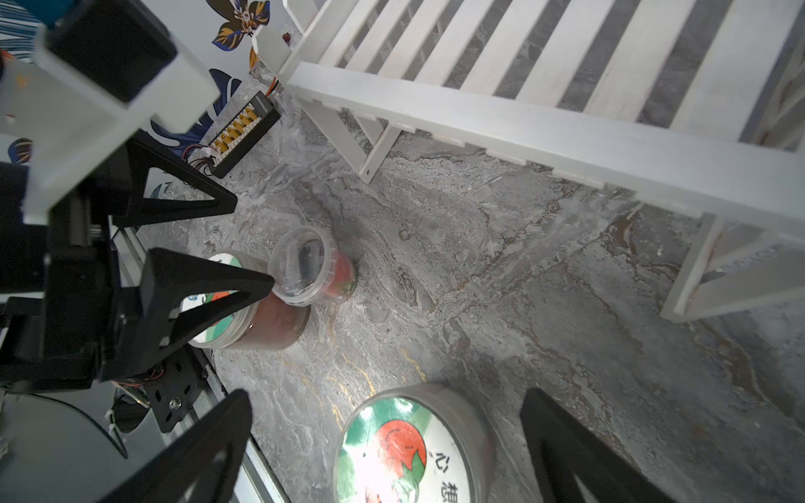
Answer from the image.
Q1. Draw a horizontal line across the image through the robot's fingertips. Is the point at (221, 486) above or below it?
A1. In the image, the point at (221, 486) is below the robot's fingertips.

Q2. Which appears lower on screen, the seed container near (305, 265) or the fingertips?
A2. The fingertips are lower in the image.

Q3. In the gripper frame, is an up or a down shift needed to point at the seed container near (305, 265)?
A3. Move the gripper down.

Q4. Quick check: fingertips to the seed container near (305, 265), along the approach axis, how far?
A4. 15.6 centimeters from the fingertips.

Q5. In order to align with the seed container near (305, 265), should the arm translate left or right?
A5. I'm going with left.

